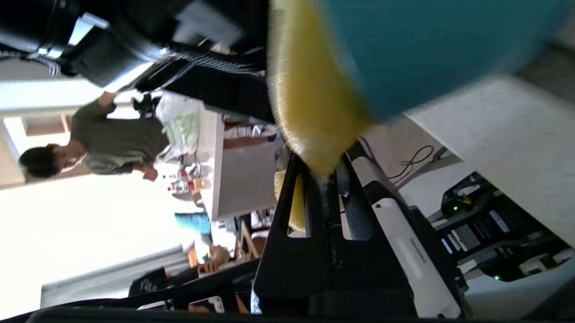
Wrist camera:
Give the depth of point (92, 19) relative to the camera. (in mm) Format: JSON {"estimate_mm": 161}
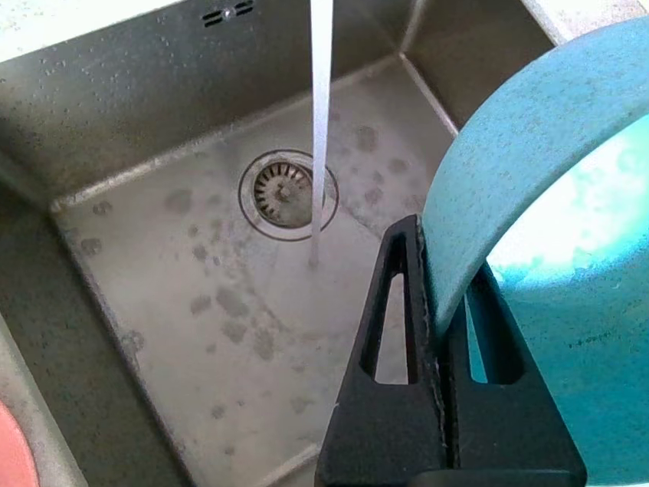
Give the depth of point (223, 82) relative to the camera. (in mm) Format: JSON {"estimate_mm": 552}
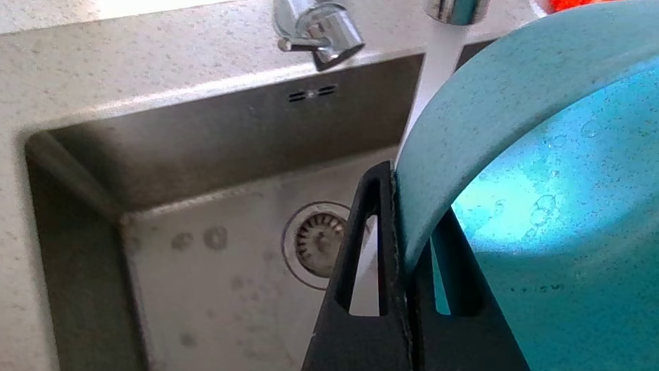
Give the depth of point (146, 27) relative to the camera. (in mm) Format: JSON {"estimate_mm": 429}
